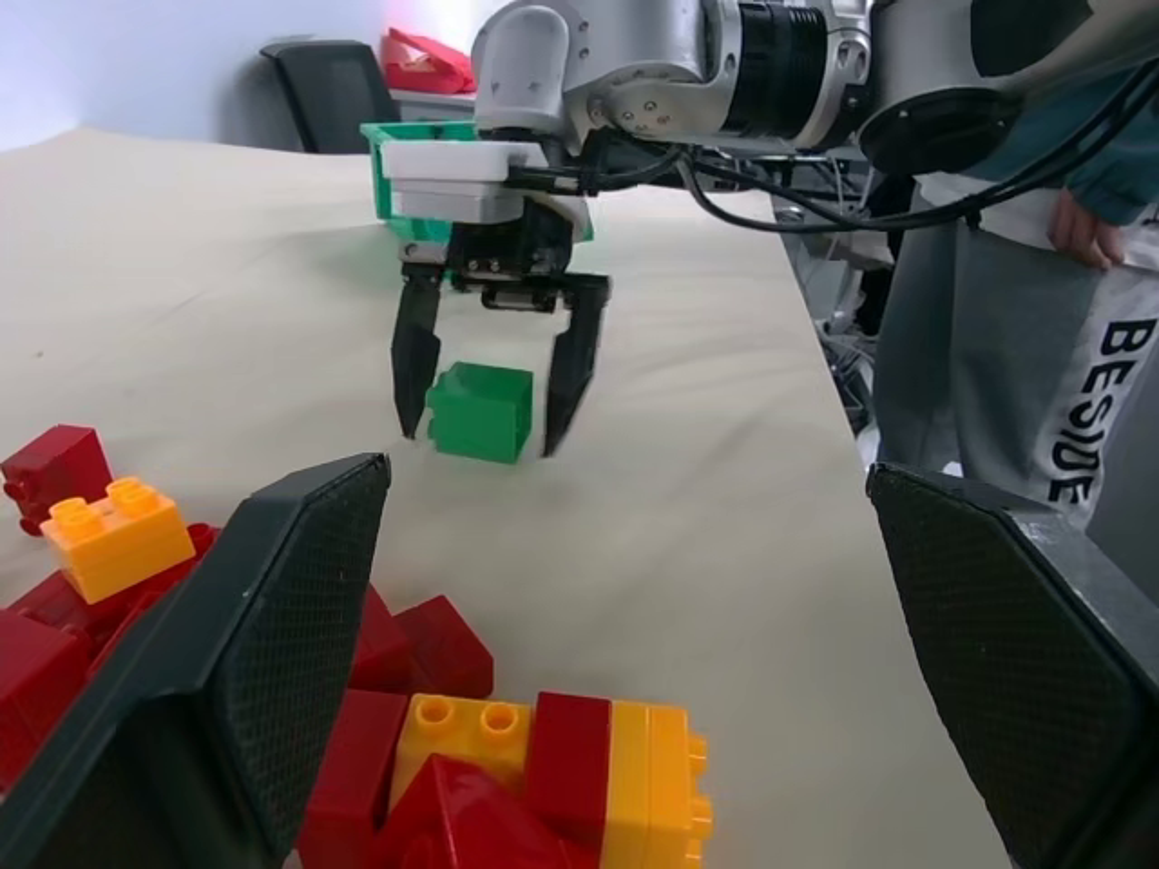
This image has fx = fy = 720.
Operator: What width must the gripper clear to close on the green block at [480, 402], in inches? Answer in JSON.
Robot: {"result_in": 1.7}
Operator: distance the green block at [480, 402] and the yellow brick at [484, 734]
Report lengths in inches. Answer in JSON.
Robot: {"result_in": 6.3}
